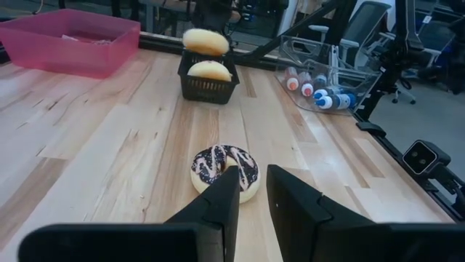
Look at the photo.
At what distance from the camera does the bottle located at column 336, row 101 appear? Around 0.530 m.
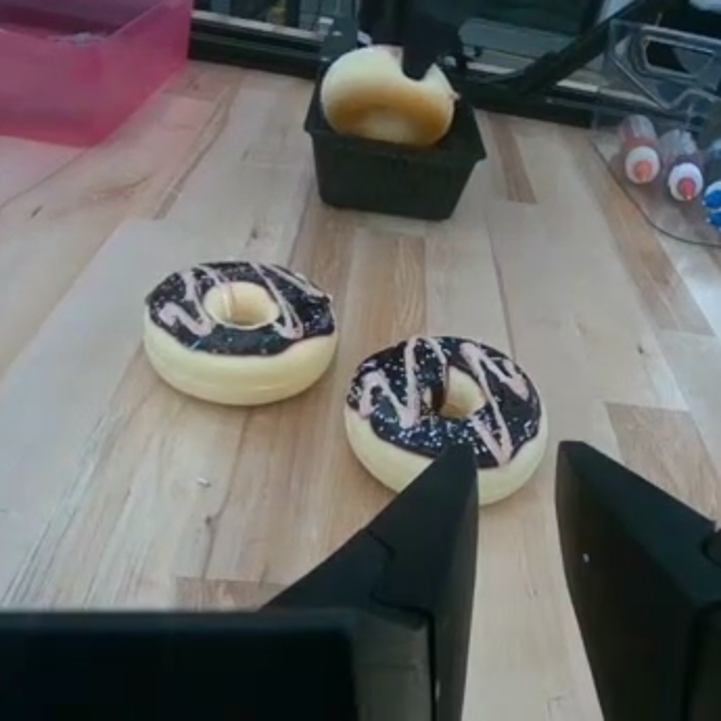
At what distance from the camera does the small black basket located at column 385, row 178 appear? Around 0.431 m.
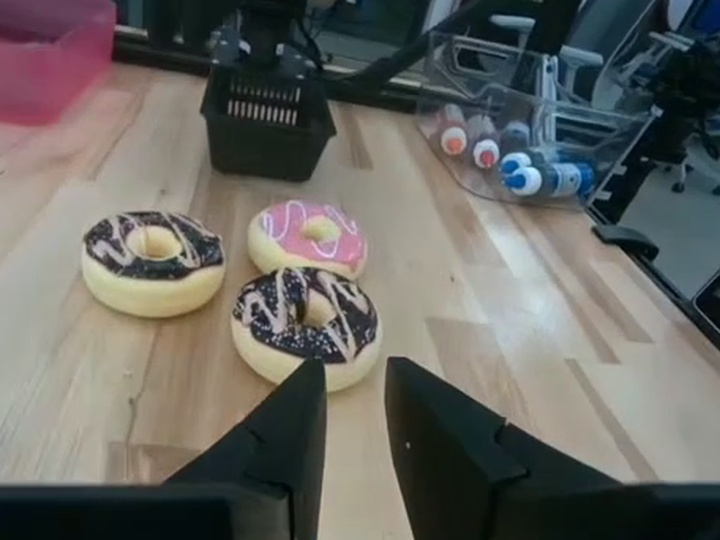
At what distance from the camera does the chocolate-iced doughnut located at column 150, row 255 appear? Around 0.297 m.
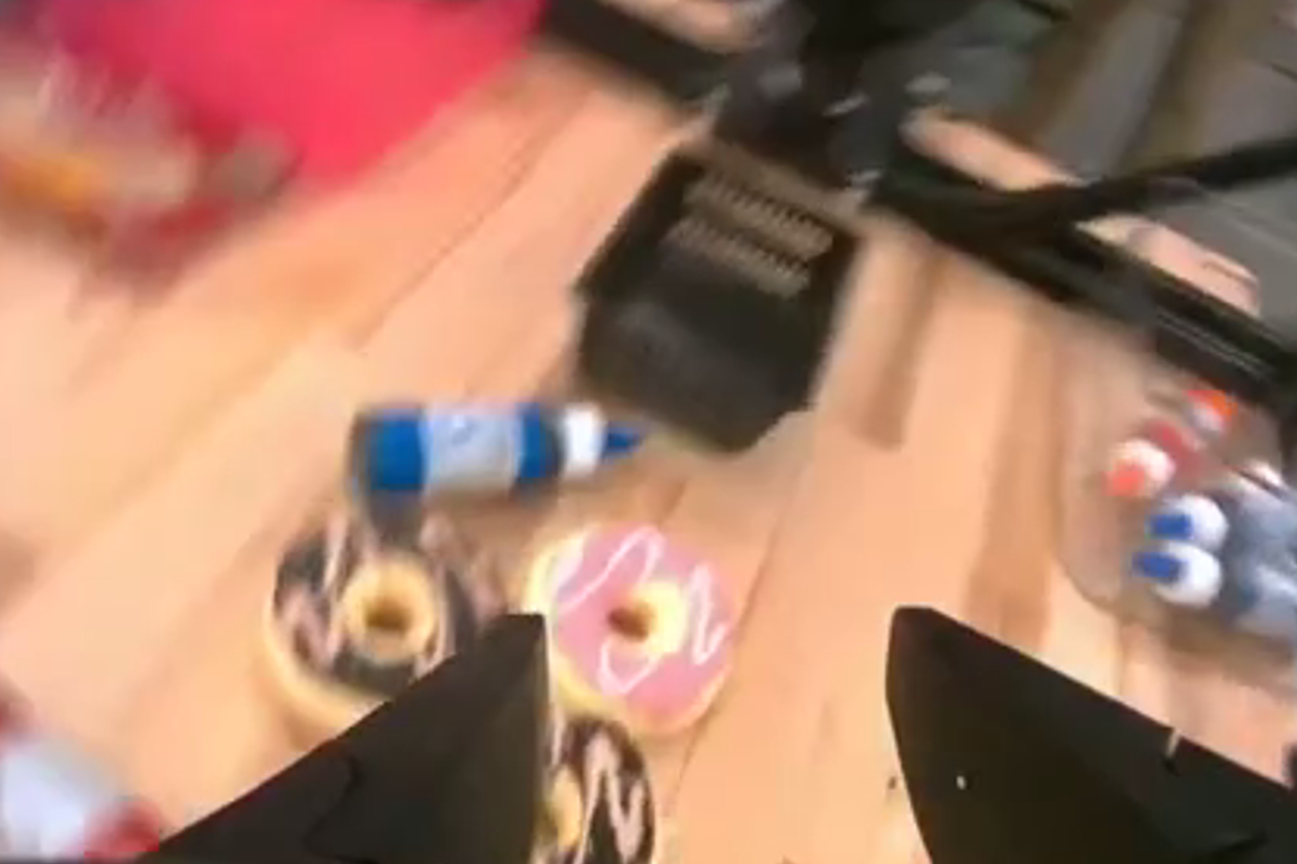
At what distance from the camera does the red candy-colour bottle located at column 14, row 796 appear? Around 0.262 m.
